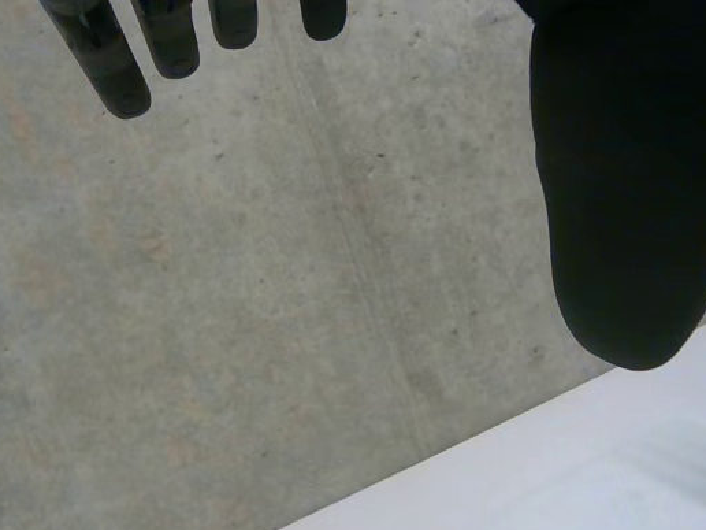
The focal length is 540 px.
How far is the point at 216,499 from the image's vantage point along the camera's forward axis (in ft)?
2.30

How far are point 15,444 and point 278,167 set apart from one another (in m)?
0.47

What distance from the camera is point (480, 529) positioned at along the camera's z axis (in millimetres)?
585

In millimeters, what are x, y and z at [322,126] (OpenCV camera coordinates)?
(-42, -188, 724)

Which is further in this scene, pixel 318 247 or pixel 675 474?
pixel 318 247

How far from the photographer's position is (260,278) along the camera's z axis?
0.71m

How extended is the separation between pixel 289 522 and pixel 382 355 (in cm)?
25.3

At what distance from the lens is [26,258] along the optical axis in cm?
63.6

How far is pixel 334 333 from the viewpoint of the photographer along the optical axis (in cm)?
73.6

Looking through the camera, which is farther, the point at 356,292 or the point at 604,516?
the point at 356,292

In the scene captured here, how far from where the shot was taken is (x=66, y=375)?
25.65 inches

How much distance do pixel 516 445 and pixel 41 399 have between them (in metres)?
0.60

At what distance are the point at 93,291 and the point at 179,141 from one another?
8.47 inches

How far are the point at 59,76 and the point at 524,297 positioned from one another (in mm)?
697

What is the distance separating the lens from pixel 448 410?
78.2 cm

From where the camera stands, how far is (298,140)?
71.6 centimetres

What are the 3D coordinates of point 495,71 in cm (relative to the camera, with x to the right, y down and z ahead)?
(21.2, -28.7, 78.9)

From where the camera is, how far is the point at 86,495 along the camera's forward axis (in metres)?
0.66

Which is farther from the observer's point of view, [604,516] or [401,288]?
[401,288]

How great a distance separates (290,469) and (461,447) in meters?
0.24

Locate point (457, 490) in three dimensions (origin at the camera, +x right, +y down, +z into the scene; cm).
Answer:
(12.8, 27.6, 66.7)
